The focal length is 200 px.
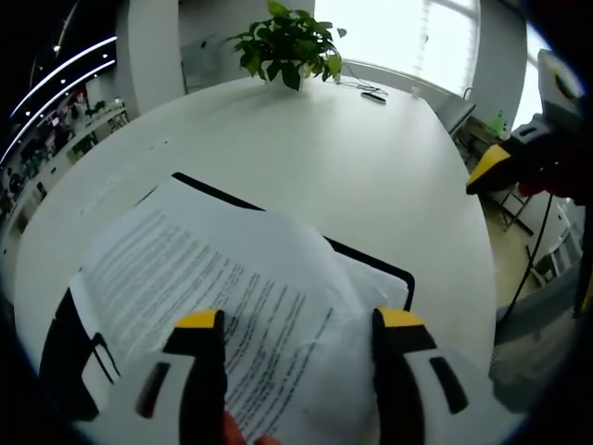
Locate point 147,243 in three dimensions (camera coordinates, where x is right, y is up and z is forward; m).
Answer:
(-0.147, -0.020, 0.148)

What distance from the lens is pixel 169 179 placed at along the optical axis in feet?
0.72

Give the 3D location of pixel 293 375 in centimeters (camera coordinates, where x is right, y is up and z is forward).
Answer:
(-0.3, -9.2, 9.1)

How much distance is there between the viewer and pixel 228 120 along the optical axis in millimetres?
374

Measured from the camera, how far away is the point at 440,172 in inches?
10.90

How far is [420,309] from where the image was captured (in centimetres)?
12.9

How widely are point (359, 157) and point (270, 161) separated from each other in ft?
0.45

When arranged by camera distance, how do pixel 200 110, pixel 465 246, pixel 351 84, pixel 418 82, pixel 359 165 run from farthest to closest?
pixel 418 82
pixel 351 84
pixel 200 110
pixel 359 165
pixel 465 246

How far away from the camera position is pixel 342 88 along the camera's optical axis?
73.1 centimetres

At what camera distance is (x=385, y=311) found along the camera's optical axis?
0.10m

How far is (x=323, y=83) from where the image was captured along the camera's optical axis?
30.66 inches

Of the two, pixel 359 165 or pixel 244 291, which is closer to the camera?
pixel 244 291

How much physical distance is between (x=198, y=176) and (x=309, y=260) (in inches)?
7.42

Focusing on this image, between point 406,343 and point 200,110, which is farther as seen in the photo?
point 200,110

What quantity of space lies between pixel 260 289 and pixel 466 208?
30.9 cm

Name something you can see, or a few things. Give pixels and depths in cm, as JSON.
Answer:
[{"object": "top sheet", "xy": [279, 268], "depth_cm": 14.1}]

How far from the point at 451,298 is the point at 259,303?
17.2cm

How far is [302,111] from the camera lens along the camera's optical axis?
0.42 metres
